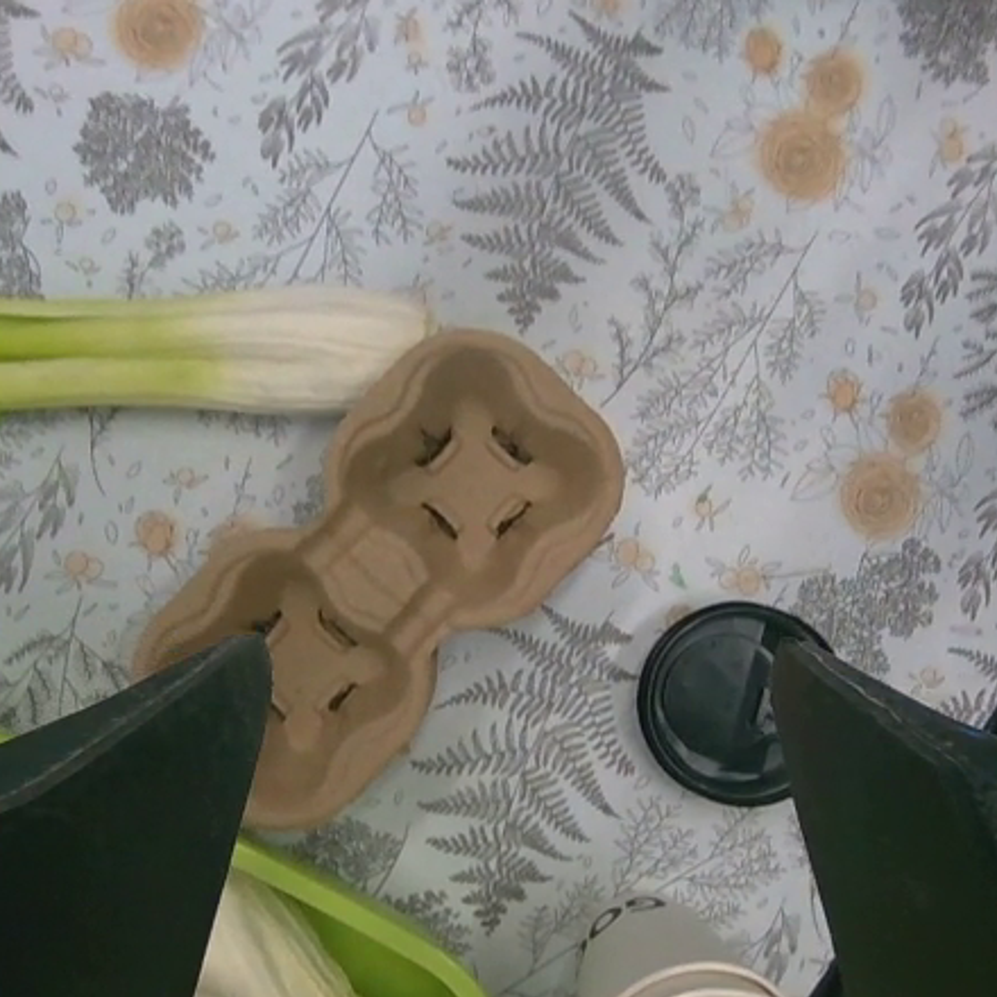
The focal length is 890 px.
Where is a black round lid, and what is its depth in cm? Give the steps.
Position in the image: (705, 708)
Opposite edges: (698, 793), (752, 604)
Apparent span = sqrt((752 - 698)^2 + (793 - 604)^2) = 197 px
Physical span ≈ 9.0 cm
Depth = focal length * physical span / apparent span = 890 * 9.0 / 197 = 40.7 cm
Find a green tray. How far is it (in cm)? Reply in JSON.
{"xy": [352, 918], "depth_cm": 33.7}
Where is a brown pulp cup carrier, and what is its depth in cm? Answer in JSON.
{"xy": [472, 474], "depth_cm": 38.8}
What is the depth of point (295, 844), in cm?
41.4
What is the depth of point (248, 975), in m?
0.338
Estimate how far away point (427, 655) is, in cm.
34.9
